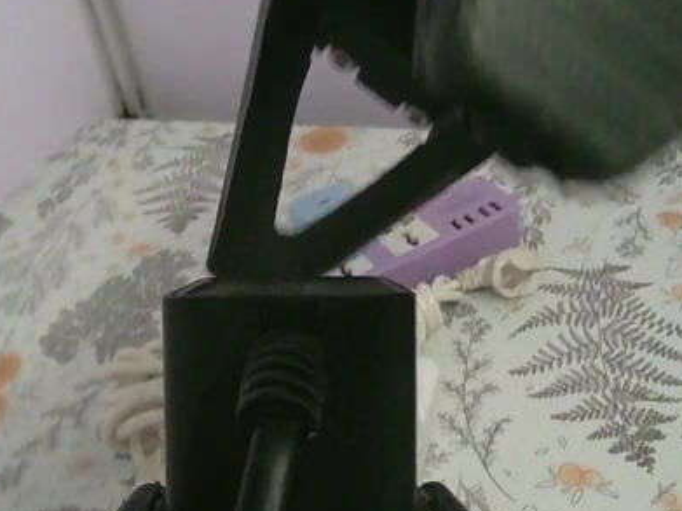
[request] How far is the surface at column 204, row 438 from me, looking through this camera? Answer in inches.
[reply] 3.2 inches
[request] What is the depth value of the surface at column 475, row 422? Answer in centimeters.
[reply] 41.4 centimeters
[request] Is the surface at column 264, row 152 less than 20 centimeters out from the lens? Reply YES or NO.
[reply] YES
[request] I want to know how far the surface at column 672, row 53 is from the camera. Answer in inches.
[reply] 1.9 inches
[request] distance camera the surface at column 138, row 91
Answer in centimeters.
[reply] 80.7 centimeters
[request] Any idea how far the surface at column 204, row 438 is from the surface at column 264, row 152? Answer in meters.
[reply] 0.071 meters
